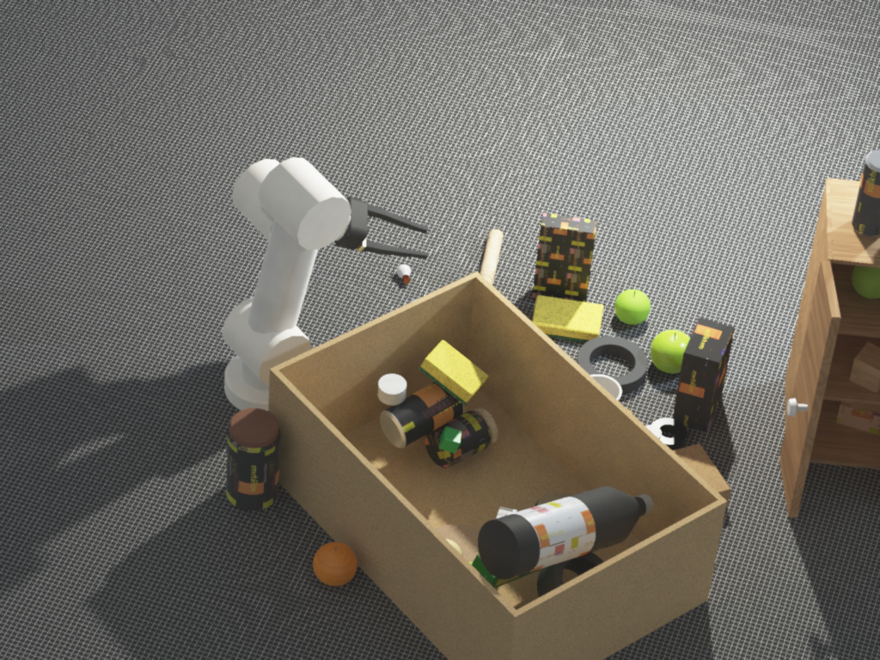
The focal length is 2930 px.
Prompt: Say the depth of the spot at (x=662, y=191).
a: 5.15 m b: 7.91 m
Response: a: 5.15 m

Prompt: Estimate the distance from the camera to the cap at (x=392, y=389).
a: 7.49 m b: 4.55 m
Response: b: 4.55 m

Prompt: What is the distance between the camera and the spot at (x=270, y=445)?
a: 4.44 m b: 7.82 m
Response: a: 4.44 m

Prompt: Depth of the jar at (x=472, y=437) from the viewer?
a: 4.60 m b: 8.04 m
Response: a: 4.60 m

Prompt: camera to the box at (x=703, y=374) distance pls
a: 4.64 m b: 1.91 m c: 7.24 m d: 2.97 m
Response: a: 4.64 m

